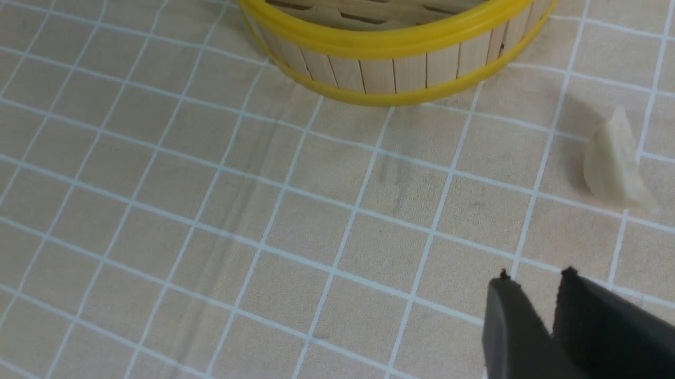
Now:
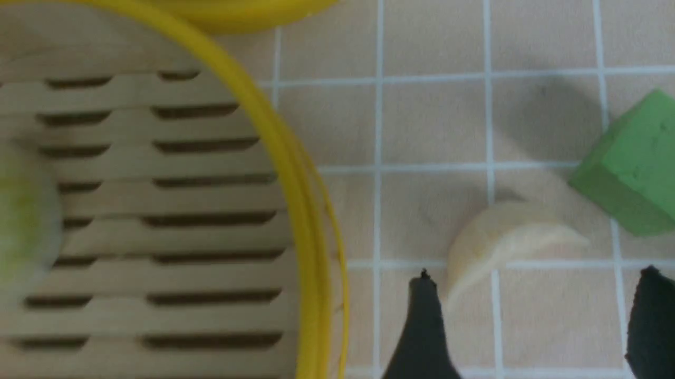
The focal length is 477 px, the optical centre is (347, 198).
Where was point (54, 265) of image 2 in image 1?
out of view
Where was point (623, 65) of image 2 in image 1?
out of view
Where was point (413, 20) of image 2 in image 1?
out of view
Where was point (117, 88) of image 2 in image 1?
out of view
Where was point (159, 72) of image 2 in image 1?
out of view
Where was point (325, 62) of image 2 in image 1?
out of view
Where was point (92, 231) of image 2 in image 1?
out of view
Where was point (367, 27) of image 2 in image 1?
out of view
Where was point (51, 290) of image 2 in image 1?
out of view
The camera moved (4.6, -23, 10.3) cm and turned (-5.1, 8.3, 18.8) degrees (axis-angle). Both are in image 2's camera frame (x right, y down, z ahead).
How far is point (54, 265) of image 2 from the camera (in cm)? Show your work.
Same point in image 1: out of view, so can't triangulate
Estimated depth ≈ 19.5 cm
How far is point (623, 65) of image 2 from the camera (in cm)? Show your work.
Same point in image 1: out of view, so can't triangulate
Estimated depth ≈ 21.5 cm
